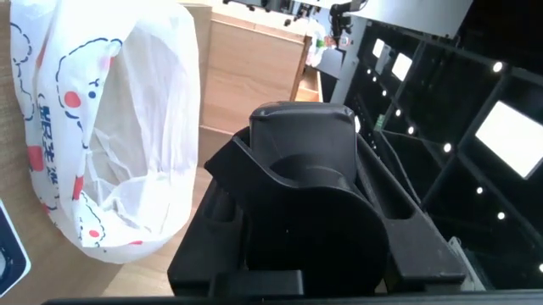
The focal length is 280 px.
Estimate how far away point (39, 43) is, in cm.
22.8
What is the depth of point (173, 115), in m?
0.42
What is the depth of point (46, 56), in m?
0.23
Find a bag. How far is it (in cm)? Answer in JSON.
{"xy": [110, 135], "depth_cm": 40.8}
